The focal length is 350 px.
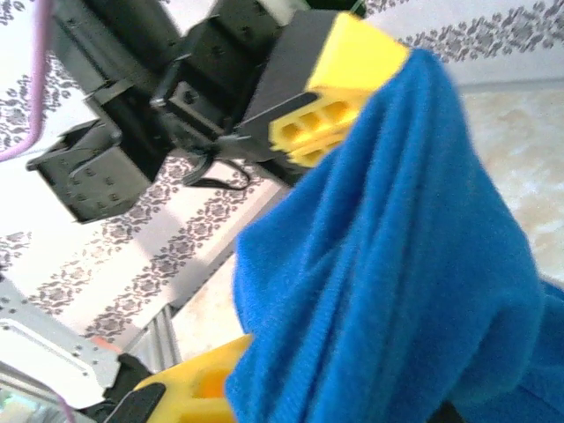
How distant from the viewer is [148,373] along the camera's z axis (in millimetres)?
507

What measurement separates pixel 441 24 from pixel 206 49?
1.974 ft

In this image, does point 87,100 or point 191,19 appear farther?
point 191,19

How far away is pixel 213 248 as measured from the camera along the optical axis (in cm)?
84.3

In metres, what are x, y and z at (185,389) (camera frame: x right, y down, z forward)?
(-0.017, 0.031, 0.061)

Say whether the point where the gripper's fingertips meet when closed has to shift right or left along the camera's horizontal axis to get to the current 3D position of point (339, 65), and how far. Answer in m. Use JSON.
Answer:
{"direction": "right", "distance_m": 0.019}

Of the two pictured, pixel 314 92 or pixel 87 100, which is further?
pixel 87 100

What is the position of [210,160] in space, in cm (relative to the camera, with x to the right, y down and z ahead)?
(-4.3, -3.2, 20.7)

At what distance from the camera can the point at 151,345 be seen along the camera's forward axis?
2.449 feet

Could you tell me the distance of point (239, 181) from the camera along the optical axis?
0.826 meters

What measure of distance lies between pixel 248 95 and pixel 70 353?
0.416 m

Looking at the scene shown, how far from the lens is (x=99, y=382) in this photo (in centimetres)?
43.5

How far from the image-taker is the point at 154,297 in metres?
0.814

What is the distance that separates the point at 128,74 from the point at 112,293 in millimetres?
687

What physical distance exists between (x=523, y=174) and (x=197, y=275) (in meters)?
0.684

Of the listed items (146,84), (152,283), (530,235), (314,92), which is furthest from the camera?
(152,283)

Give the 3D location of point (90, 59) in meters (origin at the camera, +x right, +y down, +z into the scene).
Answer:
(-0.115, -0.093, 0.205)

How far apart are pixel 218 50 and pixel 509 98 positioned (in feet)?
1.797

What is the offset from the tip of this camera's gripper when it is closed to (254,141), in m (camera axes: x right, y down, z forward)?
(-0.013, -0.068, 0.059)

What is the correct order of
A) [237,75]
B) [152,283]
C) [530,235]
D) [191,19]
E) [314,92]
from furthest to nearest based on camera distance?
[152,283]
[191,19]
[530,235]
[237,75]
[314,92]

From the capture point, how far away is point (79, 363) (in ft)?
1.396

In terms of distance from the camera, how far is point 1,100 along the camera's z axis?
1.979 feet

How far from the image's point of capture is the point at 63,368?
41.3cm

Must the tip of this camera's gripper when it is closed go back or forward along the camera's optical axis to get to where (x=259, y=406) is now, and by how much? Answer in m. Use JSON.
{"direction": "back", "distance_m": 0.037}

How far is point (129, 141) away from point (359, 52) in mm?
166

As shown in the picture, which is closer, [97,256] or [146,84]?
[146,84]

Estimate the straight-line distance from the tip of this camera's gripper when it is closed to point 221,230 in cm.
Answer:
76.0
